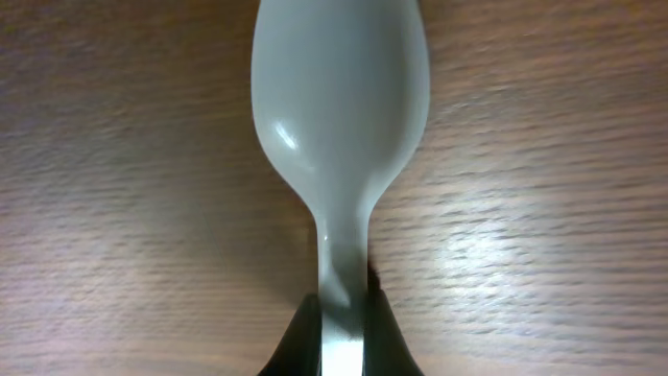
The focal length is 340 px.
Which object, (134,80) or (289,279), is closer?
(134,80)

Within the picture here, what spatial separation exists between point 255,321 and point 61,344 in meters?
0.069

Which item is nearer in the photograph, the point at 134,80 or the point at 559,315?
the point at 134,80

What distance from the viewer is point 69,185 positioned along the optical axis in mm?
84

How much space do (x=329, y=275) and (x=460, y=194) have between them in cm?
3.8

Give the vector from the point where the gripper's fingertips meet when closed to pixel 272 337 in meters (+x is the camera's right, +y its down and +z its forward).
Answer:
(-0.018, 0.013, 0.012)

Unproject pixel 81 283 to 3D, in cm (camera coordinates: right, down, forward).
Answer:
(-7.4, 2.9, 10.0)

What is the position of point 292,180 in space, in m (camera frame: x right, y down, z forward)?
(-0.008, -0.001, 0.074)

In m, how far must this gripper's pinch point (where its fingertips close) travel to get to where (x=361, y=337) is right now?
0.011

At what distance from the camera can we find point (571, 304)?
9.5 centimetres

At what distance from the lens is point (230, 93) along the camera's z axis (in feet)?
0.236

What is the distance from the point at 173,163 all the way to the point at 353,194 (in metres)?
0.043

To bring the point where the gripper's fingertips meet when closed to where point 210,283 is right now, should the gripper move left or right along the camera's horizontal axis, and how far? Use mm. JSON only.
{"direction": "left", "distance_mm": 35}

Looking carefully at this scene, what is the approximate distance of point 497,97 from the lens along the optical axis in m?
0.070

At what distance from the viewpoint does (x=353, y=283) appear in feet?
0.285

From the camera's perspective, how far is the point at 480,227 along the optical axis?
0.084 m

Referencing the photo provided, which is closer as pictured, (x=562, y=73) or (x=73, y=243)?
(x=562, y=73)

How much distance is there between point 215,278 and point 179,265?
0.011 metres

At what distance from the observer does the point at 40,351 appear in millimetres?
115

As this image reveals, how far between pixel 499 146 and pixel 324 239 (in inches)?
1.77

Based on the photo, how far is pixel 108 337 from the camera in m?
0.110

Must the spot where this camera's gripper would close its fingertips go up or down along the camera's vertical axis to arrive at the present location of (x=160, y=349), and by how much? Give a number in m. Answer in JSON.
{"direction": "down", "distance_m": 0.019}

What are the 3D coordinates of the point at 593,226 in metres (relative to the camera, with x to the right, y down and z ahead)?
(0.065, 0.010, 0.083)

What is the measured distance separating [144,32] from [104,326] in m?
0.093

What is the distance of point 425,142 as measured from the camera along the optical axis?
0.075m
